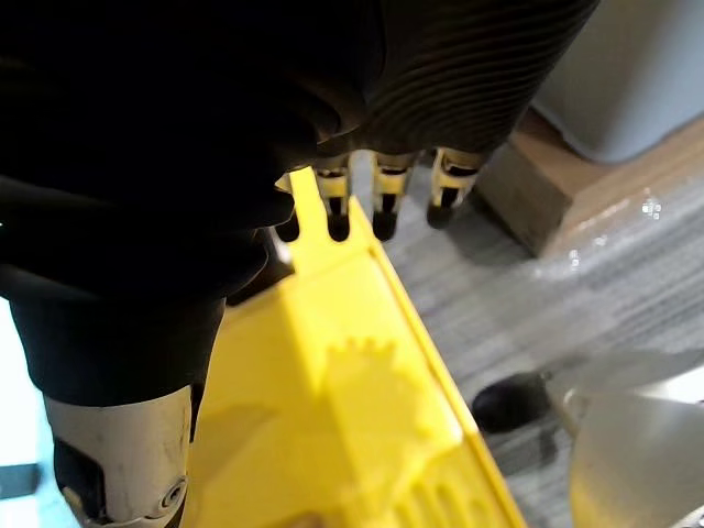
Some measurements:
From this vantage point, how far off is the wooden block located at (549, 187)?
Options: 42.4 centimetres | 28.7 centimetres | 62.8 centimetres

42.4 centimetres

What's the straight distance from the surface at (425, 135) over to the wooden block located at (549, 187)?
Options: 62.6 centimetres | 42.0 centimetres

42.0 centimetres

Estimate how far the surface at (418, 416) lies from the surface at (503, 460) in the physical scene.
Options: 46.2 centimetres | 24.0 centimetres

24.0 centimetres

